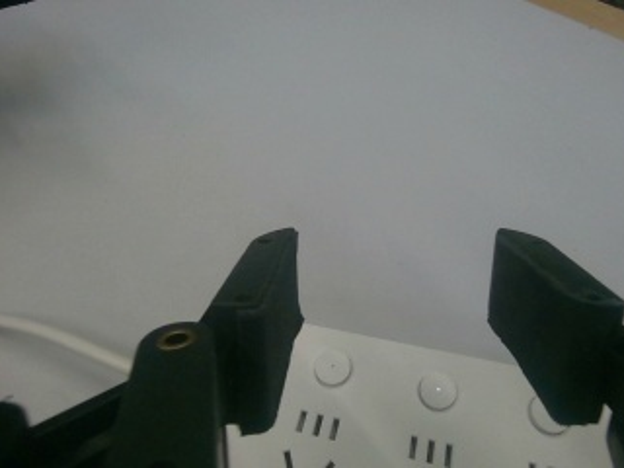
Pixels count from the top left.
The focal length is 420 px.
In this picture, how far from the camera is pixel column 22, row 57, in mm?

The depth is 390 millimeters.

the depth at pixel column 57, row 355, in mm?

I'd estimate 218 millimeters.

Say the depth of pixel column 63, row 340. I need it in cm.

I'd say 20.3 centimeters.

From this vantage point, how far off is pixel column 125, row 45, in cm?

It's about 39.3 centimeters away.

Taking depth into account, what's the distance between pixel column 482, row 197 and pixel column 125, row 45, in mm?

My estimate is 339 millimeters.

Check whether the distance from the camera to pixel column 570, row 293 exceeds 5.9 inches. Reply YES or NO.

NO

